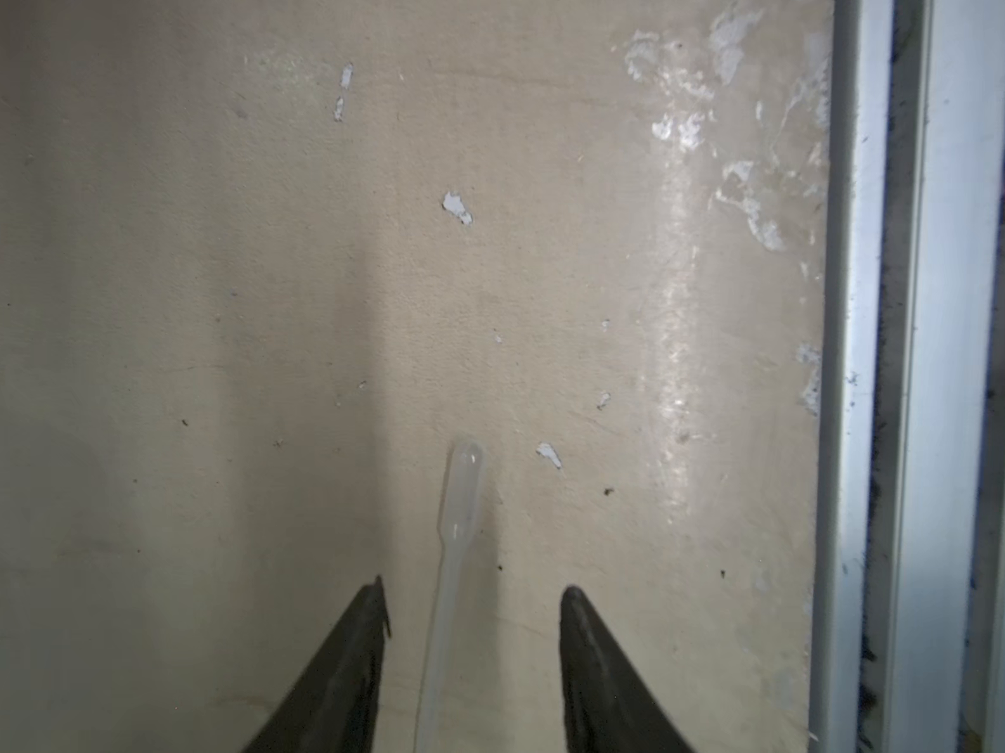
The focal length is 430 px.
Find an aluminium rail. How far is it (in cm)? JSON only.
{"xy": [870, 395], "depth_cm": 13.0}
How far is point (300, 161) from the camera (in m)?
0.14
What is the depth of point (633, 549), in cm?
14.1
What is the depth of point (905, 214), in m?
0.12
